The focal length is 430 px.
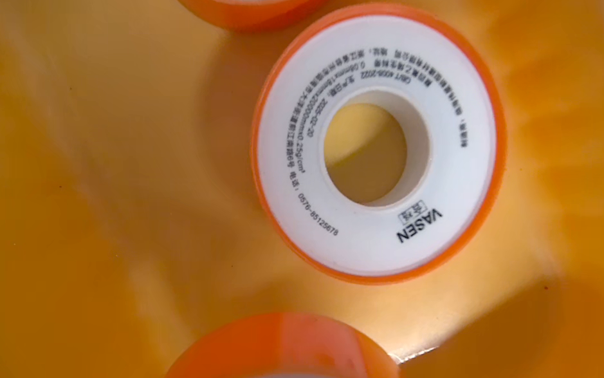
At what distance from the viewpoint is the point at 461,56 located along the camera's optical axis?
0.404ft

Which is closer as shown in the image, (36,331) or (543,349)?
(36,331)

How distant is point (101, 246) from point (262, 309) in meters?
0.06

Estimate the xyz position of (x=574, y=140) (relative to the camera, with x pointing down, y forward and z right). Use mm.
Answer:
(-12, 128, 76)

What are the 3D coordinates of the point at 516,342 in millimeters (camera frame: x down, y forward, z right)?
(50, 149, 73)

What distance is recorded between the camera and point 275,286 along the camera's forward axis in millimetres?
143

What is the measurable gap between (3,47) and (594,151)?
172 mm

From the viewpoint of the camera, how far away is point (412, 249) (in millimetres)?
123

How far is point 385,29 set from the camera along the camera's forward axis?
0.12 metres

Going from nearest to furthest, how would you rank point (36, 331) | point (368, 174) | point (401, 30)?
1. point (36, 331)
2. point (401, 30)
3. point (368, 174)

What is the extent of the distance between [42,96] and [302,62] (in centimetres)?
8.2

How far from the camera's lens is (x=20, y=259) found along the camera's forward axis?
105 mm

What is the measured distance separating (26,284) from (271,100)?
0.253 ft

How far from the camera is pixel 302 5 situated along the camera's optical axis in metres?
0.13

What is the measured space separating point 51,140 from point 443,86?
117mm

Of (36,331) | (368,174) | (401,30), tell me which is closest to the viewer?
(36,331)

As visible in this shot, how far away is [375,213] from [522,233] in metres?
0.06

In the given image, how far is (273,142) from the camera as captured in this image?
0.393ft

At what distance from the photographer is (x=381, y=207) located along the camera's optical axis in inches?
4.87

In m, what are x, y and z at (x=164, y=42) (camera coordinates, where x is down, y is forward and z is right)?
(-0.042, 0.139, -0.043)

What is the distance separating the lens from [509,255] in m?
0.15

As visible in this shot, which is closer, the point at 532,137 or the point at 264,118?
the point at 264,118
